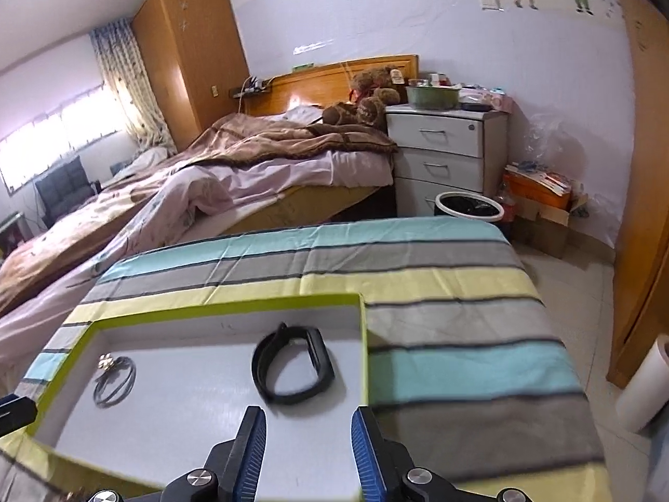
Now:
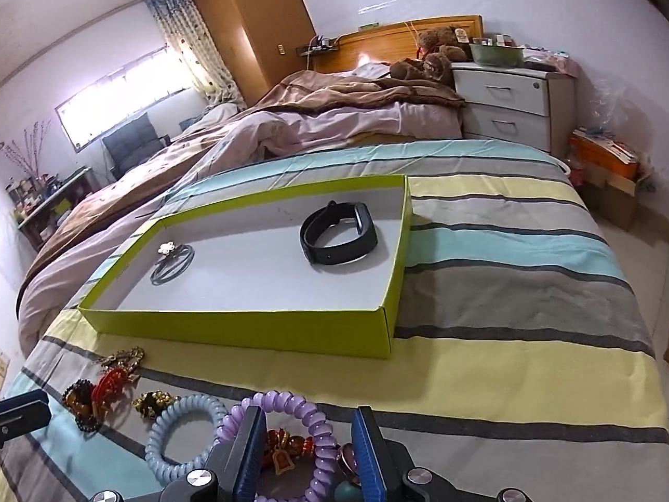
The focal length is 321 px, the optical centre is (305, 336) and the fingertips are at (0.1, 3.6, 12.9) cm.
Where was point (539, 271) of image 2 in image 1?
[498, 404]
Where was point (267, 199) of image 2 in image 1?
[210, 312]
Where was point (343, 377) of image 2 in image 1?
out of view
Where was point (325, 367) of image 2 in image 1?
out of view
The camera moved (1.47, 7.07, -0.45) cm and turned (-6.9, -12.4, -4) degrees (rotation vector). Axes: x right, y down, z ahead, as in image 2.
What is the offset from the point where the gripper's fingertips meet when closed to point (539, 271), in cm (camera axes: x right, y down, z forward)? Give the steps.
In image 1: (498, 404)
Lens distortion: too large to triangulate
Depth ≈ 15.4 cm
Right of the camera ≈ 14.2 cm
Down from the camera ≈ -4.0 cm
Offset = (right, down, depth) - fingertips = (14.2, -4.0, 15.4) - (0.1, 3.6, 12.9) = (14.1, -7.6, 2.5) cm
Between the fingers? no
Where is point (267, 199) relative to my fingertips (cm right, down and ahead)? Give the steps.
In image 1: (210, 312)
Lens distortion: too large to triangulate
Depth ≈ 27.7 cm
Right of the camera ≈ -3.6 cm
Down from the camera ≈ -12.7 cm
Offset = (right, down, depth) - fingertips = (-3.6, -12.7, 27.7) - (0.1, 3.6, 12.9) = (-3.7, -16.3, 14.8) cm
Between the fingers? no
